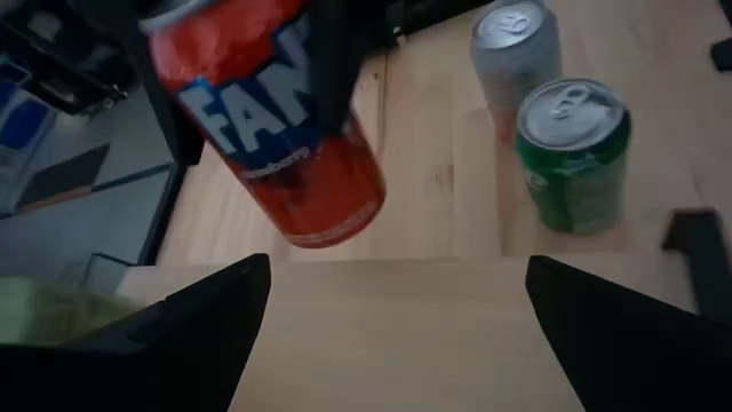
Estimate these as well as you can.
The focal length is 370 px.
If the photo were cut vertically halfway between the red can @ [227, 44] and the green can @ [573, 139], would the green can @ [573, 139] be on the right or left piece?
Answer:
Right.
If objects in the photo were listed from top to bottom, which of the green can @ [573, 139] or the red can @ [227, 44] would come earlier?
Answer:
The red can.
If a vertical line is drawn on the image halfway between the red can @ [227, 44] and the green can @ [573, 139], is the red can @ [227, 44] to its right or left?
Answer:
Left.
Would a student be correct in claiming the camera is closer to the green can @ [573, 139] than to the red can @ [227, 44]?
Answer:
No.
